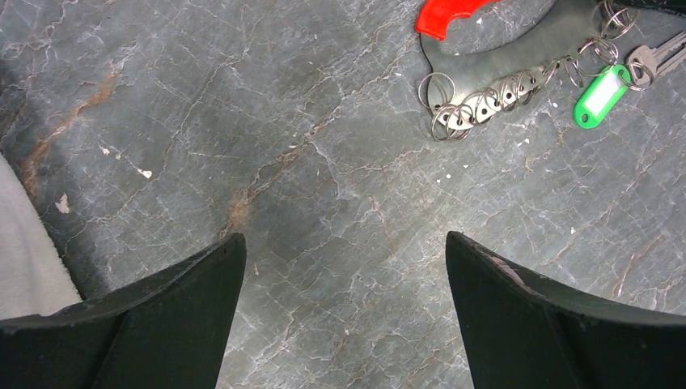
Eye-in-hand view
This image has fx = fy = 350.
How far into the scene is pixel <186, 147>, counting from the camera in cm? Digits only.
20
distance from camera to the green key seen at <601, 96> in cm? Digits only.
24
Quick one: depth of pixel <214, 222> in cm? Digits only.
21
